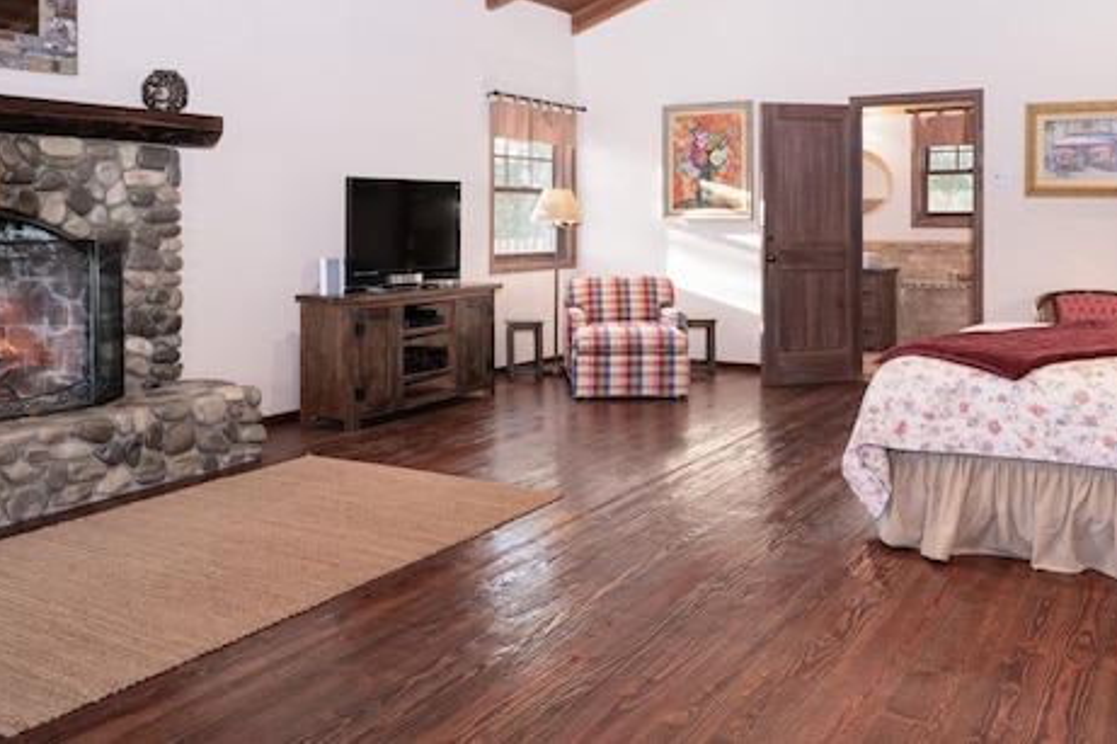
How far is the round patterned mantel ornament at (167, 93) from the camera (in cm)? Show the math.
Edge pixels: (140, 90), (189, 90)
Real span ≈ 23.9 cm
Span in the image = 189 - 140 = 49 px
Focal length ≈ 1050 px
Depth = focal length * real span / span in the image = 1050 * 23.9 / 49 = 512.1 cm
